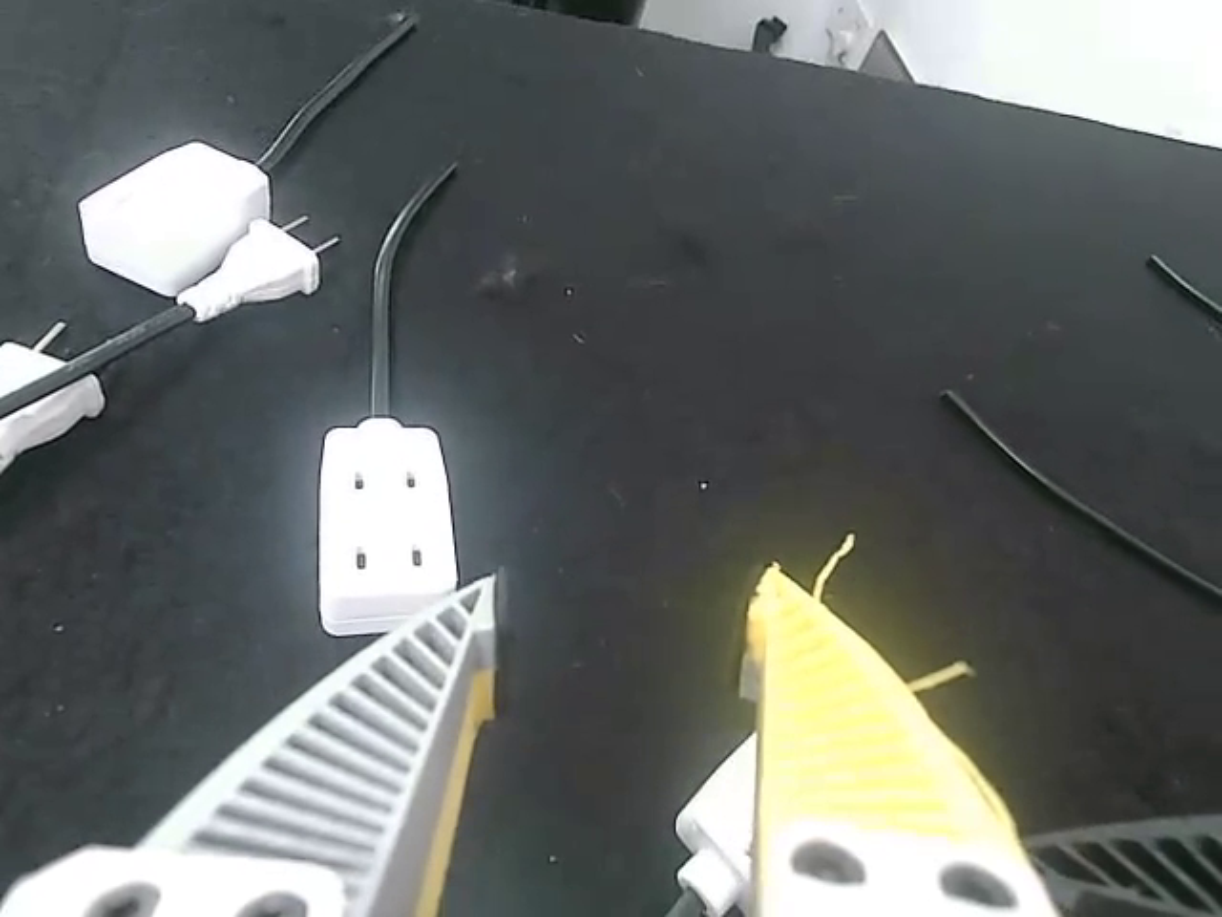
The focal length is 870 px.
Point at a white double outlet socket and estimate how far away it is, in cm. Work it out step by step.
Location: (382, 524)
Edges: (320, 529), (453, 523)
Span in the image = sqrt((453 - 320)^2 + (529 - 523)^2) = 133 px
True span: about 3.0 cm
Depth = focal length * true span / span in the image = 870 * 3.0 / 133 = 19.6 cm
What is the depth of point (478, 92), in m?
0.348
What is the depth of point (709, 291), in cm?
30.8
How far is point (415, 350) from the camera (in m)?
0.260
